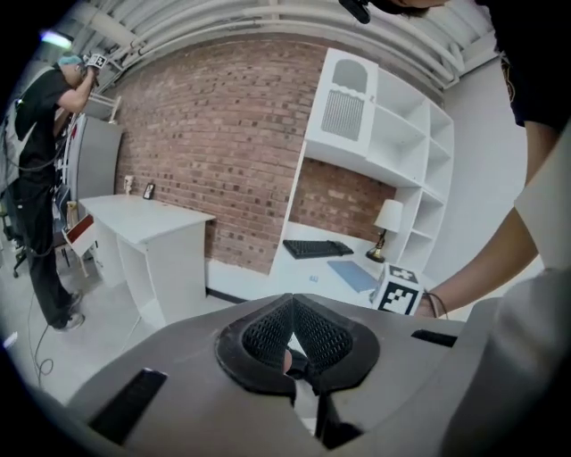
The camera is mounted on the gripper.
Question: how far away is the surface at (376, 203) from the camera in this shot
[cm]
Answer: About 88.6cm

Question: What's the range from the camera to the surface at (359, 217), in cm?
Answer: About 91.6cm

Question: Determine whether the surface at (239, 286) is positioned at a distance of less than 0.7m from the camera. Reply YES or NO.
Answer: NO

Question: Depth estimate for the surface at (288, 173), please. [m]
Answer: About 0.869m

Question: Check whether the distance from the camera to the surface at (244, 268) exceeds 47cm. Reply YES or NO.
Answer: YES

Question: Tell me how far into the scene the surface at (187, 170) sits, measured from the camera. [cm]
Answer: About 87.1cm

